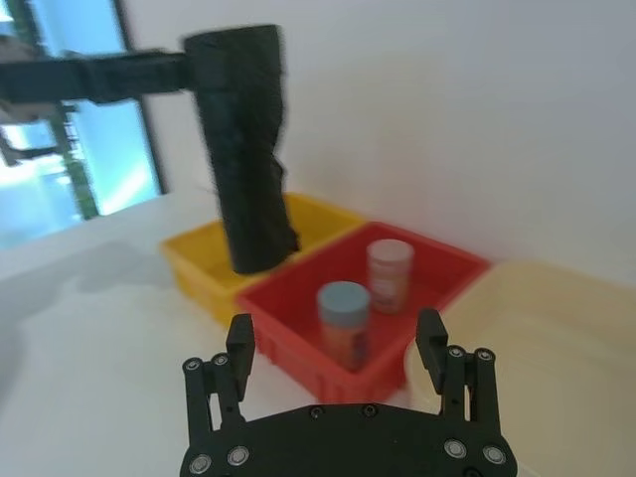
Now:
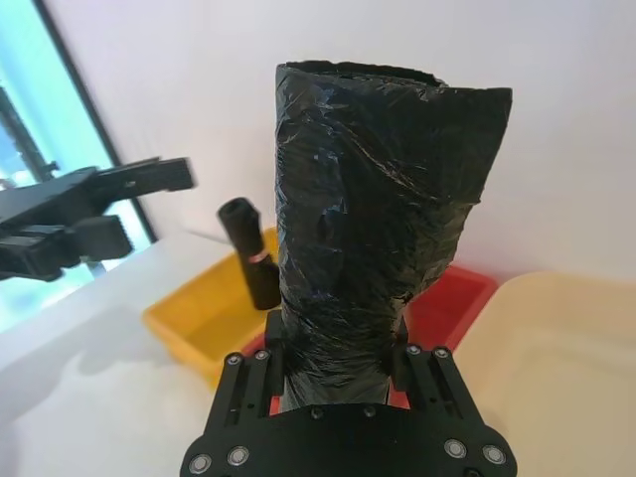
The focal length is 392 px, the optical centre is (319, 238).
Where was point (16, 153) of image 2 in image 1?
hidden
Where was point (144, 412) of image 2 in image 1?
[142, 333]
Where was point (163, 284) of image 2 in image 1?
[168, 230]
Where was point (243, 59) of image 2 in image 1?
[291, 26]
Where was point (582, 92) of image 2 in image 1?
[596, 100]
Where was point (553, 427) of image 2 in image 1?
[520, 391]
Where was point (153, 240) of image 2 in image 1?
[162, 193]
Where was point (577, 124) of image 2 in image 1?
[587, 128]
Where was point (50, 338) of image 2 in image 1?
[51, 259]
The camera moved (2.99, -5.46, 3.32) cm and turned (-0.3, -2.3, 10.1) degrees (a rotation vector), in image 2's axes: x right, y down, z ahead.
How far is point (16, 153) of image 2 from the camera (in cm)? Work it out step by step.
Same point in image 1: hidden, so can't triangulate
Estimated depth: about 144.3 cm
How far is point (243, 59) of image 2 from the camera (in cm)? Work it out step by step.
Same point in image 1: (291, 26)
Lens distortion: small
Without the rotation = (291, 26) rotated by (0.3, 2.3, -10.1) degrees = (270, 31)
Disparity in y = 31 - 59 = -28 px
Pixels from centre = 31 - 238 = -207 px
Depth = (focal length * move down - pixels from centre * move ahead) / disparity = (392 * (-5.46) - (-207) * 3.32) / (-28) = (-2140.32 - (-687.24)) / (-28) = -1453.08 / (-28) = 51.9 cm
